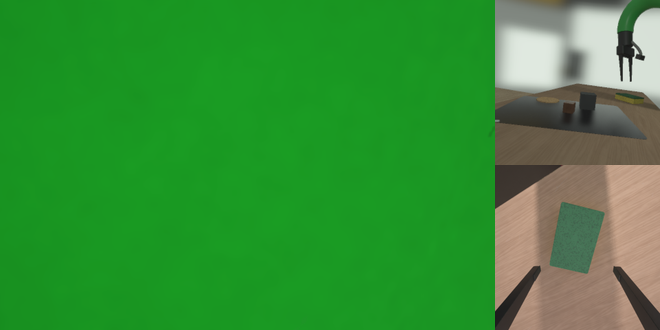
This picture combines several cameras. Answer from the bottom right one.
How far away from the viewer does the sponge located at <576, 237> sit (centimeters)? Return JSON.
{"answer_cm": 16.9}
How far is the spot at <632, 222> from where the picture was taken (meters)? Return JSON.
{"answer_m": 0.193}
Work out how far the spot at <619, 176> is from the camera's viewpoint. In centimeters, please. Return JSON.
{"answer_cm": 17.6}
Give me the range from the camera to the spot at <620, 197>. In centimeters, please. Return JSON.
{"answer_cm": 18.3}
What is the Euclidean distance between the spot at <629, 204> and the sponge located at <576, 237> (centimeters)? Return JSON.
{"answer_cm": 12.1}
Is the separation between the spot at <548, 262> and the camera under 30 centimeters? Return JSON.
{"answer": true}
